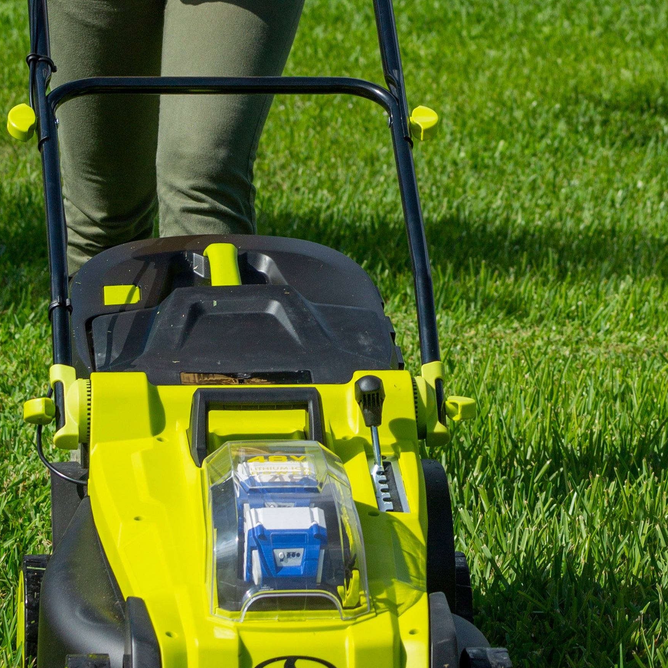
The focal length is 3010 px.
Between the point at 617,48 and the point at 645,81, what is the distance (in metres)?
1.76

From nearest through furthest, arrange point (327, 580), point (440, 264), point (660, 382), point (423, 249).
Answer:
point (327, 580)
point (423, 249)
point (660, 382)
point (440, 264)

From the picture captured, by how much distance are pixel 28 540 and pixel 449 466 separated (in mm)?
1100

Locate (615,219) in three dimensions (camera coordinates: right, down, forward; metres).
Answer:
(1.03, -0.42, 10.97)

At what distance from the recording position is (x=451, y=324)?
28.2 ft

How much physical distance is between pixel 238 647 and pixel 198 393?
1.61 feet

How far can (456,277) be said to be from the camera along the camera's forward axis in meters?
9.35

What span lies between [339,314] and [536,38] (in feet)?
45.0

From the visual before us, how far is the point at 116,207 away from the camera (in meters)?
6.04

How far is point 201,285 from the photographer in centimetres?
451

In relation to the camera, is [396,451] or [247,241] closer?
[396,451]

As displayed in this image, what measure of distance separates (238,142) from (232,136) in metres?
0.03

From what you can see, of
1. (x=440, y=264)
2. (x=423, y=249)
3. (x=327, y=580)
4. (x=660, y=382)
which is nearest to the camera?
(x=327, y=580)

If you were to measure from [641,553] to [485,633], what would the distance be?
1.71ft

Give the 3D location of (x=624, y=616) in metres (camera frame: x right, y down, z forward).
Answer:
(0.47, 0.46, 4.87)

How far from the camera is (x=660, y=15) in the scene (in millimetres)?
19660

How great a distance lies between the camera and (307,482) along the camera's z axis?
371 cm

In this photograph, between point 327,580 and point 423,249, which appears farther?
point 423,249

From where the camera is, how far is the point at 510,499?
5967 millimetres

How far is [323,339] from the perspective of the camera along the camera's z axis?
13.8 feet

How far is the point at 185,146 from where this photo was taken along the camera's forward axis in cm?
533

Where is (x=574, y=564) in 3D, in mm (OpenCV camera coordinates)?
(420, 403, 5286)

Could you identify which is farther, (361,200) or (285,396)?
(361,200)
